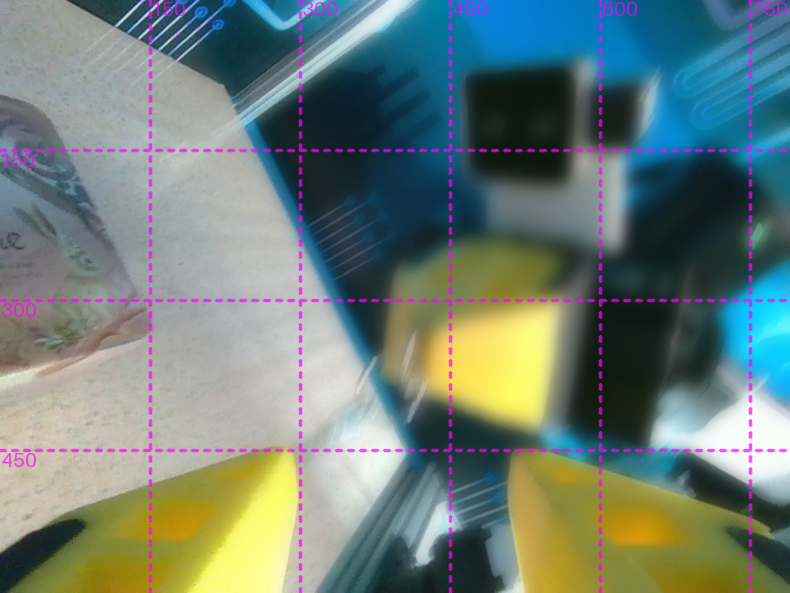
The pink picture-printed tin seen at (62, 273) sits 27.6 centimetres from the gripper's fingertips.
